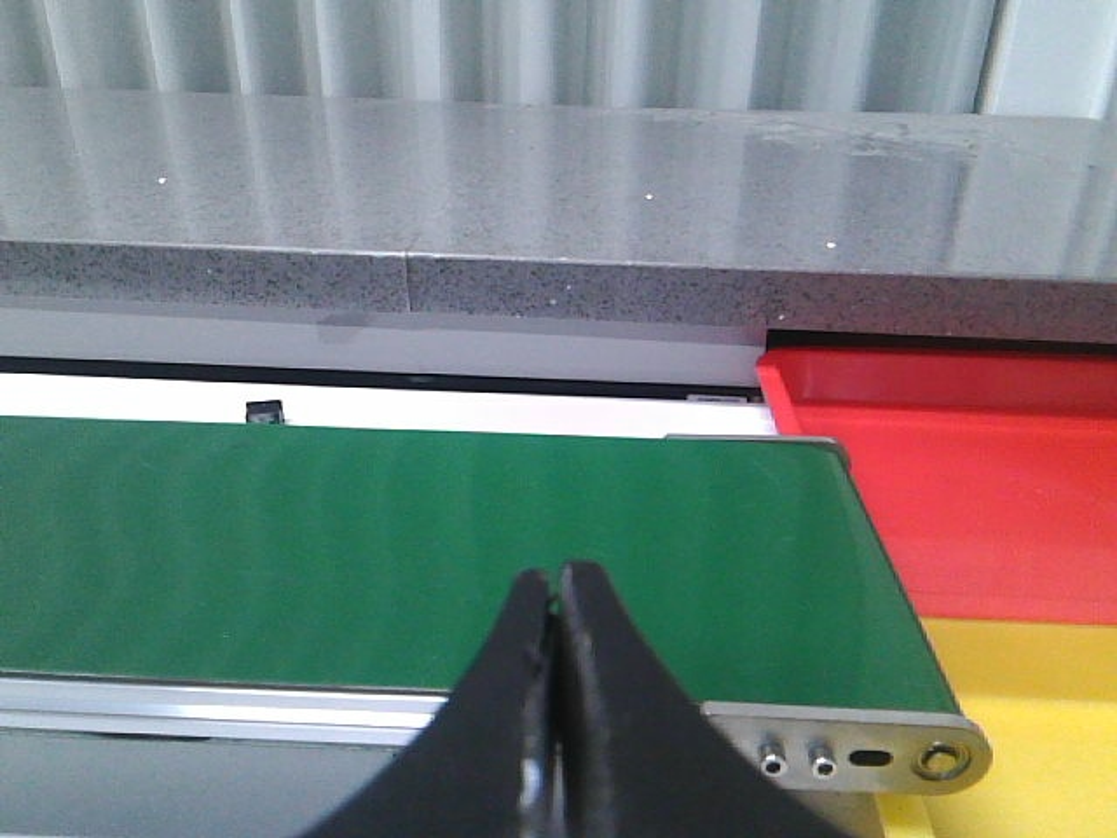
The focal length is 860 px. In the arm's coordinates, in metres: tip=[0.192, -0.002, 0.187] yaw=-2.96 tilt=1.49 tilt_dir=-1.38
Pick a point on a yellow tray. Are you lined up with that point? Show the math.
Yellow tray: pixel (1034, 681)
Spot straight below the gripper: below the image
Gap right in the image ≈ 0.175 m
Gap up in the image ≈ 0.165 m
Image right, in the arm's axes = (cos(yaw), sin(yaw)) = (cos(-2.96), sin(-2.96)) = (-0.984, -0.181)
Image up, in the arm's axes = (-sin(yaw), cos(yaw)) = (0.181, -0.984)
Move = gap right × image right + gap up × image up = 0.175 × (-0.984, -0.181) + 0.165 × (0.181, -0.984) = (-0.142, -0.194) m
Goal = tip + move = (0.192, -0.002) + (-0.142, -0.194) = (0.050, -0.196) m
Distance to move = √((-0.142)² + (-0.194)²) = 0.240 m
Lined up (within 0.02 m)? 0.240 ≥ 0.02, so no
